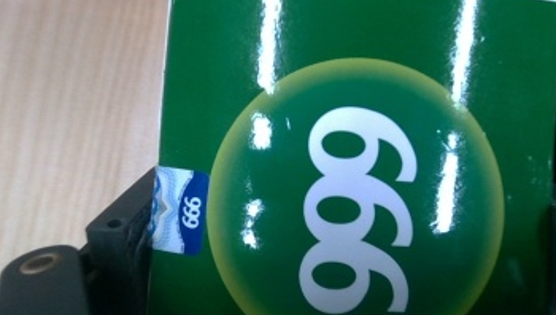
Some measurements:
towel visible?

No

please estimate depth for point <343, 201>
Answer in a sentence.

In camera coordinates, point <343, 201> has a depth of 6.9cm.

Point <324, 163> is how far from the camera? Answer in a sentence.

Point <324, 163> sits 7.0cm from the camera.

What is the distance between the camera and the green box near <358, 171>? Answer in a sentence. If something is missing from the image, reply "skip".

The green box near <358, 171> sits 6.9cm from the camera.

